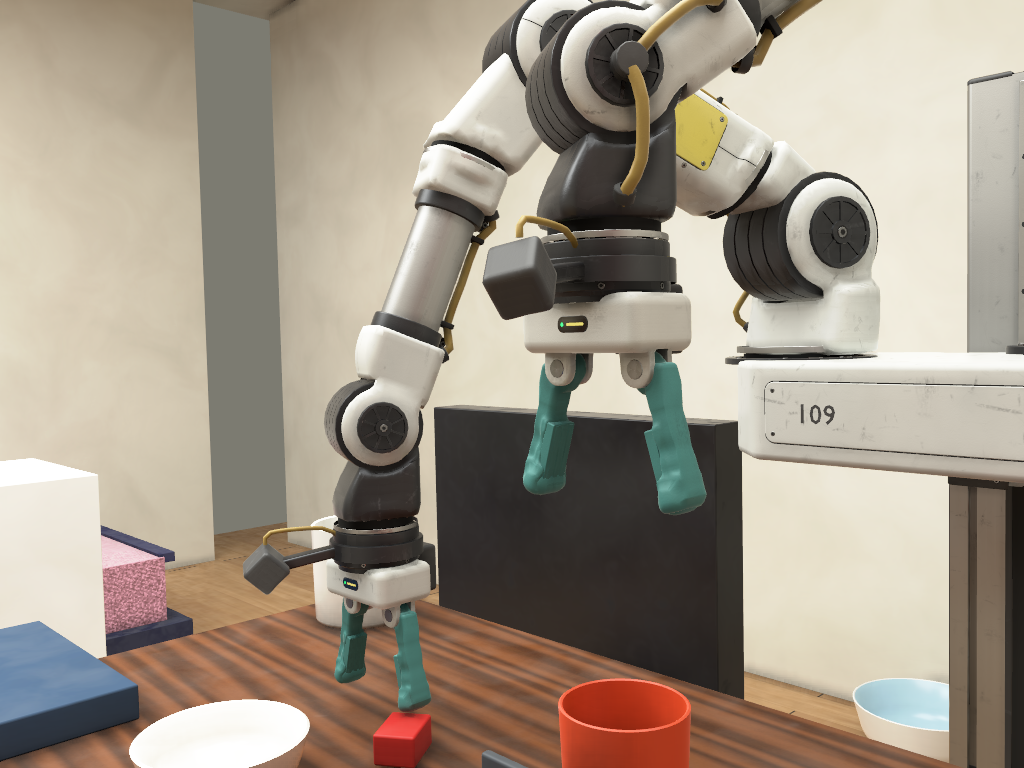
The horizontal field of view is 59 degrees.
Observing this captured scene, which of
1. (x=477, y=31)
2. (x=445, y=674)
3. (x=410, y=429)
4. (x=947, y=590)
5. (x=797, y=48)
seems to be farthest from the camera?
(x=477, y=31)

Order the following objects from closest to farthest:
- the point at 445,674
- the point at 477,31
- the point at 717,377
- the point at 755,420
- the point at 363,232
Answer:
1. the point at 755,420
2. the point at 445,674
3. the point at 717,377
4. the point at 477,31
5. the point at 363,232

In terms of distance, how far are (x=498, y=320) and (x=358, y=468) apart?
285.6 cm

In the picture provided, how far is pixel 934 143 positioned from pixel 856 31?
1.274ft

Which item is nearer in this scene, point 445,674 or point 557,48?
point 557,48

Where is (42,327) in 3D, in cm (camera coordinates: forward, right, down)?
(381.0, -197.2, -23.7)

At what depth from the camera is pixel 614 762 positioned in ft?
1.438

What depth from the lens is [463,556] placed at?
1.183m

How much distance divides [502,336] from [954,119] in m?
1.736

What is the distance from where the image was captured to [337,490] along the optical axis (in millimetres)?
680

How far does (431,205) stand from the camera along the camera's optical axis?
0.668 m

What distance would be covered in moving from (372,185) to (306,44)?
0.894 m

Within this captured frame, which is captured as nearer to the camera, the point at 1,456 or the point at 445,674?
the point at 445,674

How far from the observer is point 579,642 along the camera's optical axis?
1.043m

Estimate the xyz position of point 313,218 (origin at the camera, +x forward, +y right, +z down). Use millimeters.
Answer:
(4393, -961, -802)

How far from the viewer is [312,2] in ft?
14.114

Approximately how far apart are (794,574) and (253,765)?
2346mm

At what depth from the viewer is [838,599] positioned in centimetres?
255.2

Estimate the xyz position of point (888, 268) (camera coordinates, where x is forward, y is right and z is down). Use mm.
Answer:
(2402, 997, -306)

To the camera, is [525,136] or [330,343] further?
[330,343]

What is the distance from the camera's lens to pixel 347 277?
4211 millimetres

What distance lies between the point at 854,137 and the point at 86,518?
2109mm

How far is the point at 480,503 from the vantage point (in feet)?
3.785
